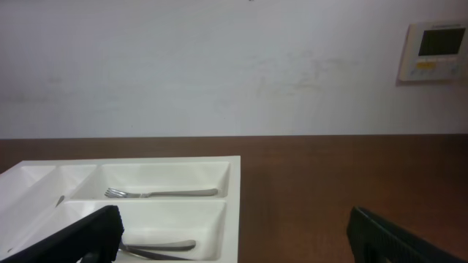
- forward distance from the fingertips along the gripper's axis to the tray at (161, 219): 0.189 metres
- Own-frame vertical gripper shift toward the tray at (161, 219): Down
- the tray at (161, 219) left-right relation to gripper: Left
